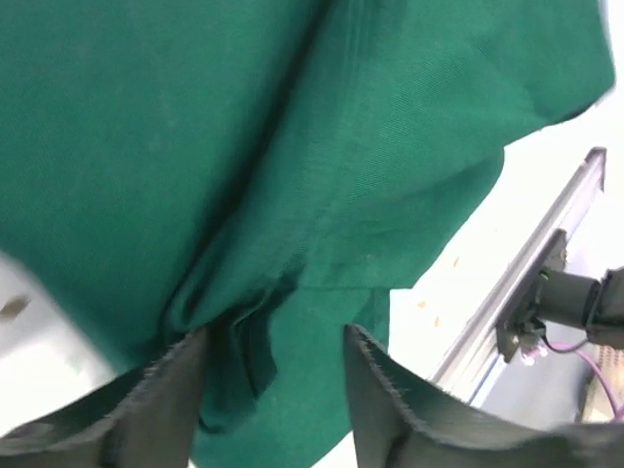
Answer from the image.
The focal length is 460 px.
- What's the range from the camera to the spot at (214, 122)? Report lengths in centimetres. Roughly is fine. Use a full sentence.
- From the viewpoint of this photo, the spot at (214, 122) is 16 centimetres away.
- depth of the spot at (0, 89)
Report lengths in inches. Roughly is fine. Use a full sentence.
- The depth of the spot at (0, 89) is 5 inches.
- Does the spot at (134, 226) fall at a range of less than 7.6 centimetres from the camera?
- No
